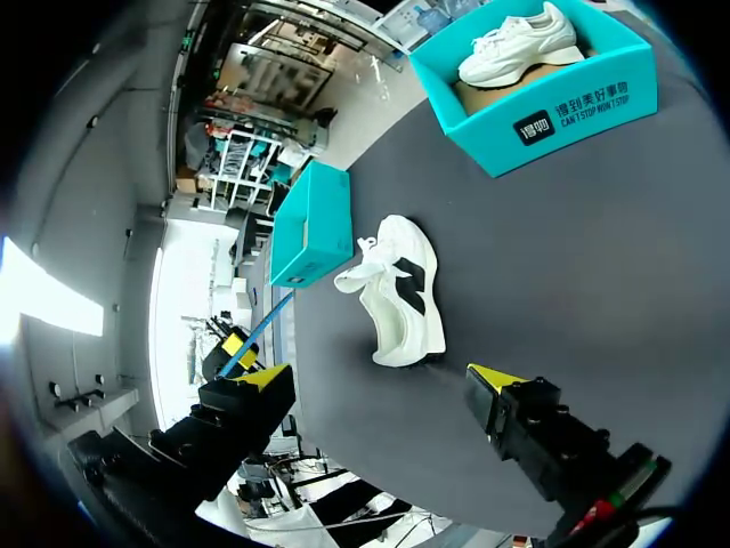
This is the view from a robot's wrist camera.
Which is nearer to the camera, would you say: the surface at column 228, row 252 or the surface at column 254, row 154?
the surface at column 254, row 154

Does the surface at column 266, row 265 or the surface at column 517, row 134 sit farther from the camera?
the surface at column 266, row 265

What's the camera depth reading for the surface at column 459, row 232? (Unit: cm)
39.8 cm

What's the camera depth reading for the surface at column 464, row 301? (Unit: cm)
37.8 cm

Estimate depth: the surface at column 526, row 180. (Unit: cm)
30.0 cm

